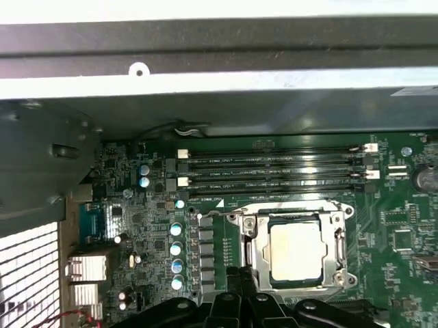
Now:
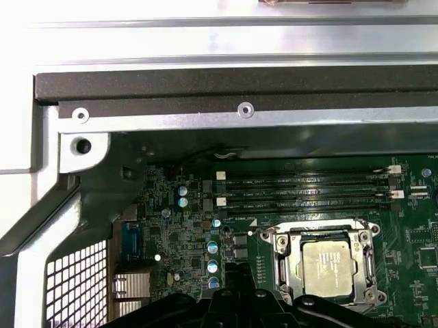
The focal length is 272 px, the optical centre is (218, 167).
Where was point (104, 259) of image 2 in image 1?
[55, 241]
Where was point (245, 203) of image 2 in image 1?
[211, 184]
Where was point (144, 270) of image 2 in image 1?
[101, 253]
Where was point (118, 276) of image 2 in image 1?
[72, 259]
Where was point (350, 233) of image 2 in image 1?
[321, 215]
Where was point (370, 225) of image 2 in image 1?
[344, 206]
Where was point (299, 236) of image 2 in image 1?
[267, 218]
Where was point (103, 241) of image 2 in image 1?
[54, 223]
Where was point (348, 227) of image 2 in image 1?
[319, 209]
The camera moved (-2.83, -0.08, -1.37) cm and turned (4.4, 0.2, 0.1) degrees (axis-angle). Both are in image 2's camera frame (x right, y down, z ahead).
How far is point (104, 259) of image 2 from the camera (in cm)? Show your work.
In image 1: (55, 241)
Lens distortion: small
With the camera's turn undone = (55, 241) rotated by (-4.4, -0.2, -0.1) degrees = (50, 264)
Shift in x = 50 − 104 = -54 px
Pixels from centre = 50 − 218 = -168 px
Depth = (focal length × move right − pixels from centre × move ahead) ÷ shift = (272 × (-2.83) − (-168) × (-1.37)) ÷ (-54) = (-769.76 − 230.16) ÷ (-54) = -999.92 ÷ (-54) = 18.5 cm
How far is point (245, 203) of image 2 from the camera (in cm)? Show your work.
In image 1: (211, 184)
Lens distortion: small
With the camera's turn undone = (211, 184) rotated by (-4.4, -0.2, -0.1) degrees = (210, 205)
Shift in x = 210 − 245 = -35 px
Pixels from centre = 210 − 218 = -8 px
Depth = (focal length × move right − pixels from centre × move ahead) ÷ shift = (272 × (-2.83) − (-8) × (-1.37)) ÷ (-35) = (-769.76 − 10.96) ÷ (-35) = -780.72 ÷ (-35) = 22.3 cm
